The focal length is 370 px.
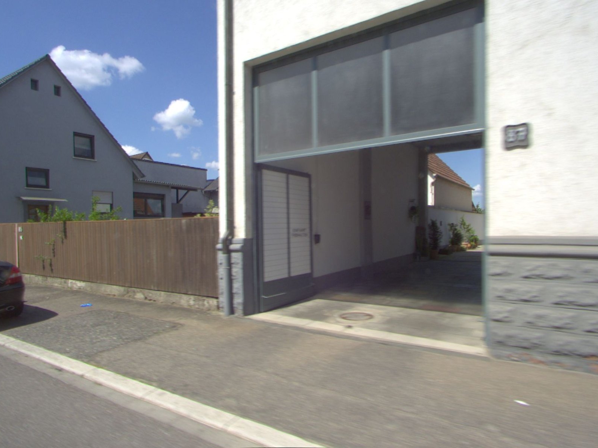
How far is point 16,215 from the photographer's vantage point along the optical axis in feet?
54.8

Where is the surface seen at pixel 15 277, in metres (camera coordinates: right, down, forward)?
(-4.58, 0.84, 5.72)

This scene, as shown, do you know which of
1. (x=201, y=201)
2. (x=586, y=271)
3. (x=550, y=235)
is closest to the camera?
(x=586, y=271)

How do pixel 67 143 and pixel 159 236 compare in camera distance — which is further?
pixel 67 143

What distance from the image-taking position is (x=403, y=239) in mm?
12621

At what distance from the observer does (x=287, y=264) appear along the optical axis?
6825 millimetres

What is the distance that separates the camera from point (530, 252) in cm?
388

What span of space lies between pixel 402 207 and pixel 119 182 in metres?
16.3

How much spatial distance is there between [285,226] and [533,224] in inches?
155

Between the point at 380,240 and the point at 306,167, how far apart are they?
13.9 ft

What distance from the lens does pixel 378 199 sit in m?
10.9

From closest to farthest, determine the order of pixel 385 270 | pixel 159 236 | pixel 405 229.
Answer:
1. pixel 159 236
2. pixel 385 270
3. pixel 405 229

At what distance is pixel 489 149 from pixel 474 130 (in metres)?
0.30

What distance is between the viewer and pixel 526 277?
153 inches

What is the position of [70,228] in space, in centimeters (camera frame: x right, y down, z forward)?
(-561, 11, 877)

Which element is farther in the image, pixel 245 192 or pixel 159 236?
pixel 159 236

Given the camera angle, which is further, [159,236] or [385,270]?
[385,270]

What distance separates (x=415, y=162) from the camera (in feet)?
44.9

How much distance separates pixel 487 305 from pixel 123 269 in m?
7.23

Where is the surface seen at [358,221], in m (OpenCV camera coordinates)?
(1.59, -0.06, 9.93)

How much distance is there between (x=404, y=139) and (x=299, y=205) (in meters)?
2.85

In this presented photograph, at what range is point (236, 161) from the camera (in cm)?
608

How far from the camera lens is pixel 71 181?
18.8 metres
